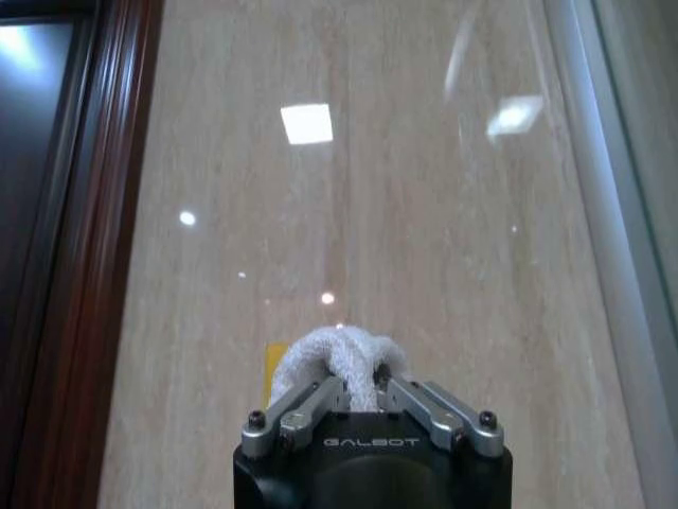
- What's the depth to the spot at pixel (63, 242)? Measure in metres.
= 0.483
- Taking 0.8 m as the threshold, is the glossy wall located at (350, 180) beyond it from the camera? (Y/N)
= N
- Is the spot at pixel (471, 109) or is the spot at pixel (257, 370) the farther one from the camera?
= spot at pixel (471, 109)
- From this vantage point, how far off is the spot at pixel (620, 371)? Measure in metres.
= 0.314
- how far is it the spot at pixel (471, 109) to the glossy wall located at (350, 180)
Measure in metres.
= 0.152
- Give me the range from the camera to the spot at pixel (280, 183). Measure in metres.
= 0.383
- Could you estimate how far the spot at pixel (126, 291) is from the camera? Measure in metres.
= 0.363
- Depth to the spot at pixel (299, 246), please. Measure in metres.
= 0.363
